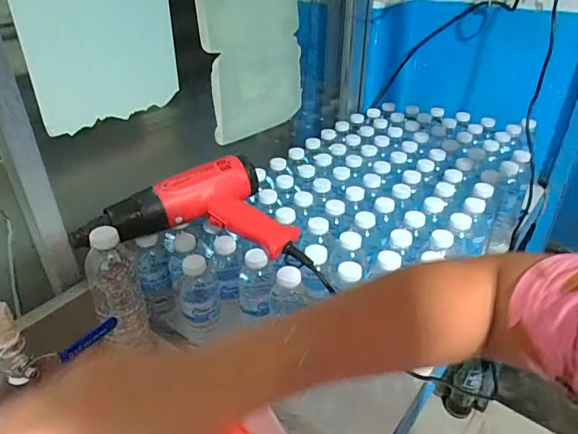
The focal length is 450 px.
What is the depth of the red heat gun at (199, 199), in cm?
64.4
